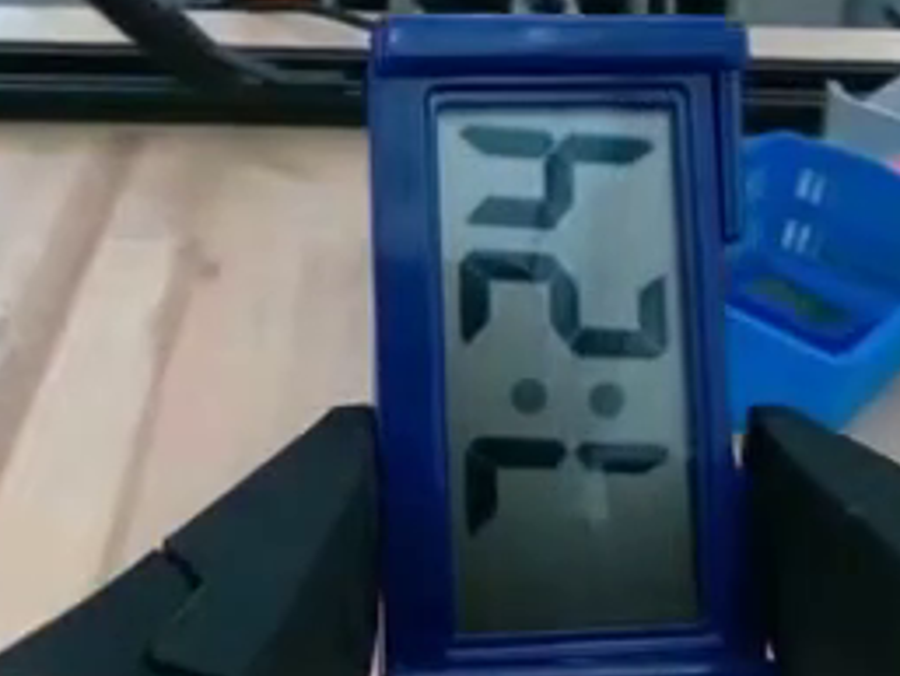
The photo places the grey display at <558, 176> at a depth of ninety-seven millimetres.
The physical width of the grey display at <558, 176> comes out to twenty-one millimetres.
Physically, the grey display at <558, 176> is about forty-four millimetres in length.
